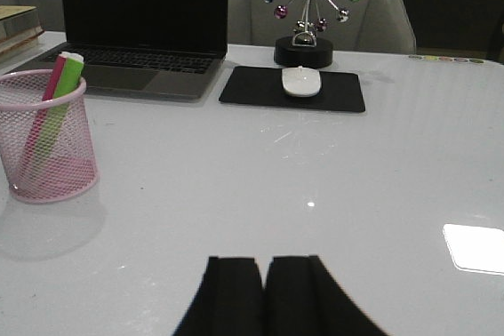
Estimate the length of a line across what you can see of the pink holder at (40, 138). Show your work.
Actual span: about 13.0 cm
Edge pixels: (26, 71), (71, 198)
Span in the image = sqrt((71 - 26)^2 + (198 - 71)^2) = 135 px
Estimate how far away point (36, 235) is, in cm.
37.1
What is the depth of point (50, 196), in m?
0.407
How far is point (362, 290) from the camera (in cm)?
32.8
